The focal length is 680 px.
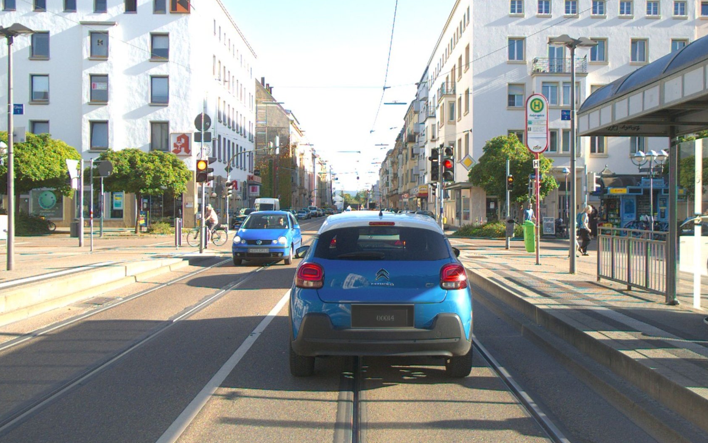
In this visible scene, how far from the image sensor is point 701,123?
7.89m

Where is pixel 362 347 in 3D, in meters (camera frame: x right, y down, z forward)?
(0.07, 1.01, 5.78)

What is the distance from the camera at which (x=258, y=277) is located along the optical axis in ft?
51.1

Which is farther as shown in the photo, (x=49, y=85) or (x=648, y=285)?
(x=49, y=85)

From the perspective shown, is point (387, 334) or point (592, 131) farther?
point (592, 131)

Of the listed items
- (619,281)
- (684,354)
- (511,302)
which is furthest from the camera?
(619,281)

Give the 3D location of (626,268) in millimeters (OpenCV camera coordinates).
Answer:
(4439, 727, 10945)

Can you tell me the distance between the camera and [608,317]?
7562 millimetres

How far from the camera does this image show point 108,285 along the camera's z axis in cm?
1275

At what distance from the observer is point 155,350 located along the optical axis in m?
7.56

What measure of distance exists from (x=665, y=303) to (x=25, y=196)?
48.8m

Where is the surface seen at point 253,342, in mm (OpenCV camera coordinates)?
(-1149, 1319, 7881)

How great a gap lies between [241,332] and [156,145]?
144 feet

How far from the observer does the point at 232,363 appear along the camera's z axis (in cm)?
678

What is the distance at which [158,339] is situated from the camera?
26.8ft

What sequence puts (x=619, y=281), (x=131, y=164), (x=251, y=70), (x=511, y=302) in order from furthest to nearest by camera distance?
(x=251, y=70), (x=131, y=164), (x=619, y=281), (x=511, y=302)

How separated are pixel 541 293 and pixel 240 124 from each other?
6046 centimetres

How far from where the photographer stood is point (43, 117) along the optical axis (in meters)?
49.2

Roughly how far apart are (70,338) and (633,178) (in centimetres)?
3764

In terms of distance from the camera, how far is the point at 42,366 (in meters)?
6.92

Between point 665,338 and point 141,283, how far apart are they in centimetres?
1079

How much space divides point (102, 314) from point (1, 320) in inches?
61.5

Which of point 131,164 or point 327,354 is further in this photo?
point 131,164
